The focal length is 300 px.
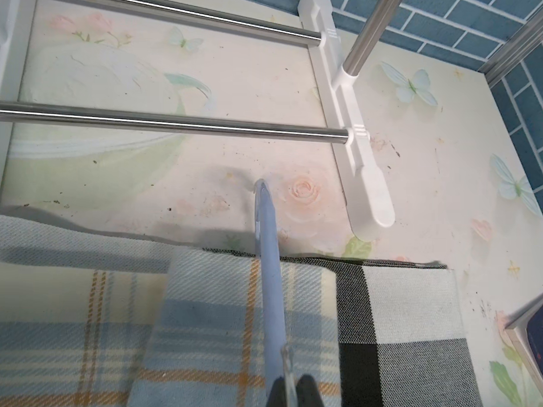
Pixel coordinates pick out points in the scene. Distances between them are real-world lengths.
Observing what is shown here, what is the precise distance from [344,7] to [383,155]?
0.883 feet

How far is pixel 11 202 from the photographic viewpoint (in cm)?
26.9

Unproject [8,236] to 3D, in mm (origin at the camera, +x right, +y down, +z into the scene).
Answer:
(-196, 23, 240)

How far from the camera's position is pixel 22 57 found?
31.7 centimetres

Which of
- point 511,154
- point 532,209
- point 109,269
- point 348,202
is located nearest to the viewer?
point 109,269

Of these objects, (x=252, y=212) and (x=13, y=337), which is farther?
(x=252, y=212)

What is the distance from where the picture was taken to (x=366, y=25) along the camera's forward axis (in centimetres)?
32.7

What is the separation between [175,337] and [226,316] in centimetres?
3.9

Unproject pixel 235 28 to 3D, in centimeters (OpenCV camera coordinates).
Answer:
(-4.5, -21.2, 39.7)

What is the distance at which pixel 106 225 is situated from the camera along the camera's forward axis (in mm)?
281

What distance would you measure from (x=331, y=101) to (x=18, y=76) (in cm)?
33.1

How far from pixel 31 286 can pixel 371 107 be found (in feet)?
1.443

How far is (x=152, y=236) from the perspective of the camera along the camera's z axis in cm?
28.8

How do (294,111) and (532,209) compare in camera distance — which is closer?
(294,111)

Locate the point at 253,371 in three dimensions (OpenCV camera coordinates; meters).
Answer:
(-0.013, 0.124, 0.235)

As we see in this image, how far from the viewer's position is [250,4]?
0.470m

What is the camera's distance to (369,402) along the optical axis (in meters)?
0.262

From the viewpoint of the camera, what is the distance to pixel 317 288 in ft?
0.855

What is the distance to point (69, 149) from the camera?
0.300 metres

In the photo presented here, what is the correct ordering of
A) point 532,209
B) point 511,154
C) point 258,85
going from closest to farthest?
point 258,85 → point 532,209 → point 511,154

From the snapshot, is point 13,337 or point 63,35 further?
point 63,35

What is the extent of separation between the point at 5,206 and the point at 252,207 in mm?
210

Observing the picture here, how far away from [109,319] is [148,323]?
0.026 m
